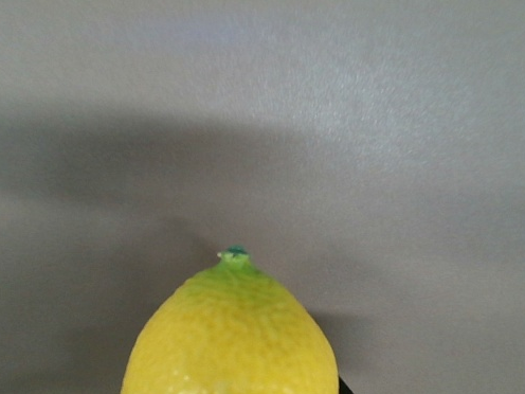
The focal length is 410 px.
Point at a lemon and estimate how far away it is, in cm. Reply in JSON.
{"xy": [229, 390], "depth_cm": 9.4}
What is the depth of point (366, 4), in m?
0.153
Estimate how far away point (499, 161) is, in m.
0.169
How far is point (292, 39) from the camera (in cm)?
15.5
